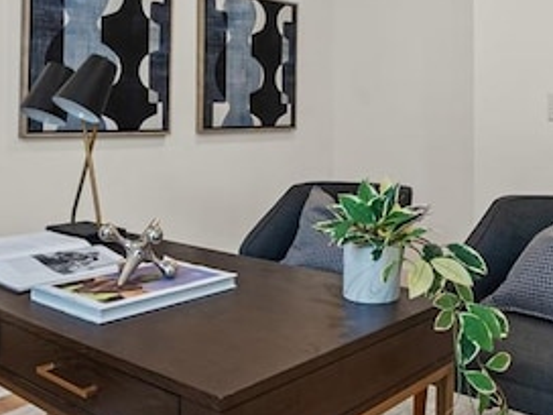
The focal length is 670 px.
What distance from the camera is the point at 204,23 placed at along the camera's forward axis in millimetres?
3647

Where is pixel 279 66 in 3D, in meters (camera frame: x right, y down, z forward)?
(0.02, -0.90, 4.19)

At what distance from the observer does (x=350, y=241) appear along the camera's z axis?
1.32 metres

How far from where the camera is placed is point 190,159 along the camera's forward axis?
3.68 meters

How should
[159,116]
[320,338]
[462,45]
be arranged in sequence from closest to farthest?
[320,338], [159,116], [462,45]

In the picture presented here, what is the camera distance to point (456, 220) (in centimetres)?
425

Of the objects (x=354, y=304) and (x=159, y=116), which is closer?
(x=354, y=304)

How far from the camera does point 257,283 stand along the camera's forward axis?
153 centimetres

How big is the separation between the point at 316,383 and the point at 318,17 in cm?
380

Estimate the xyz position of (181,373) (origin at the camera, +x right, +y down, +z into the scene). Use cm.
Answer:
(-13, 23, 99)

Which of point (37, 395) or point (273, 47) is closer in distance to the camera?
point (37, 395)

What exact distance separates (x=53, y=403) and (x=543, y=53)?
2.98m

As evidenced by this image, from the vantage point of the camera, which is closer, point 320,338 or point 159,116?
point 320,338

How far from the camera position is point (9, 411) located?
2774mm

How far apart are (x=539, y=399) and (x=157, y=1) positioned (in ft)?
8.37

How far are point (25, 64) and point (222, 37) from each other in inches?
48.1

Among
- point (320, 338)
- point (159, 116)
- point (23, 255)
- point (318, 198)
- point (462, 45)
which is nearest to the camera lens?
point (320, 338)

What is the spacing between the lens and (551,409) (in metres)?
1.91

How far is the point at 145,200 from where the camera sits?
3469 millimetres

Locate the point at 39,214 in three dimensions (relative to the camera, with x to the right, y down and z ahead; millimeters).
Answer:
(-1044, 22, 3040)

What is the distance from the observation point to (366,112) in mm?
4581

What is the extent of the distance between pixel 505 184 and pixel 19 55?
2471 mm

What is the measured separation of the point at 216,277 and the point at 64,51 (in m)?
1.93
